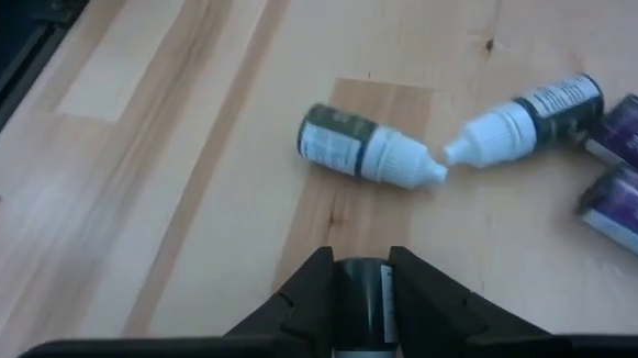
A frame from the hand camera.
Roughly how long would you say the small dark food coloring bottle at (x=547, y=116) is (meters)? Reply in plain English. Best guess, 0.048 m.
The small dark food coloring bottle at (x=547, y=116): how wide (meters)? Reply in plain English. Somewhere near 0.018 m.
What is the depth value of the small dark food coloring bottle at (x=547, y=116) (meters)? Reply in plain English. The small dark food coloring bottle at (x=547, y=116) sits about 0.105 m away.
